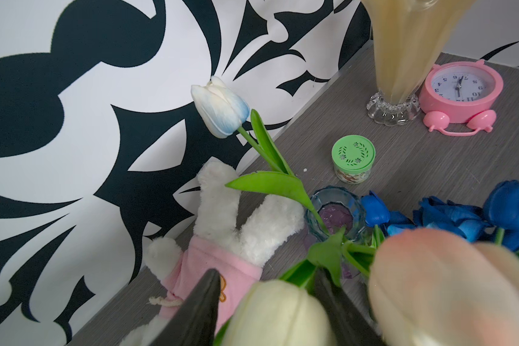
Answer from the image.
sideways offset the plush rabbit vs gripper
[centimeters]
Left 3.9 centimeters.

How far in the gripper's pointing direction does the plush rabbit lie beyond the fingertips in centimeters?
About 14.7 centimeters.

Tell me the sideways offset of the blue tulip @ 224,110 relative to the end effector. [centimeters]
Left 2.9 centimeters.

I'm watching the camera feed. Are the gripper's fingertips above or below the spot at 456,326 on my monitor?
Above.

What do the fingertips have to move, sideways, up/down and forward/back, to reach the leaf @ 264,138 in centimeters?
Right 0.2 centimeters, up 1.5 centimeters, forward 13.9 centimeters.

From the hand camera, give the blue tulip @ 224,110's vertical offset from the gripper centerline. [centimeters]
Up 5.3 centimeters.

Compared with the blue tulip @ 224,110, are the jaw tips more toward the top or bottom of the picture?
Bottom.

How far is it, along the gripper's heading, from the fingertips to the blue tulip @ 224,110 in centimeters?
About 9.1 centimeters.

